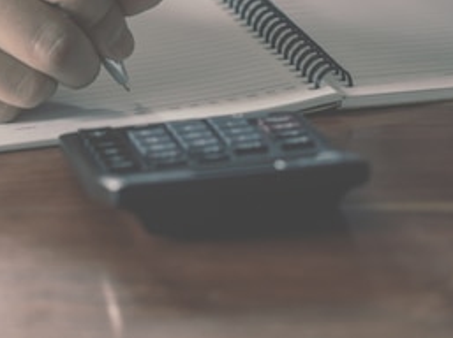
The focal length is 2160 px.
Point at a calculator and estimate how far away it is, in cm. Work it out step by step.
Position in the image: (214, 171)
Opposite edges: (69, 164), (365, 175)
Span in pixels = √((365 - 69)² + (175 - 164)²) = 296 px
True span ≈ 9.1 cm
Depth = focal length × true span / span in pixels = 2160 × 9.1 / 296 = 66.4 cm
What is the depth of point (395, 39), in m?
0.789
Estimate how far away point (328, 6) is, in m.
0.827
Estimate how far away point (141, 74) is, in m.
0.769
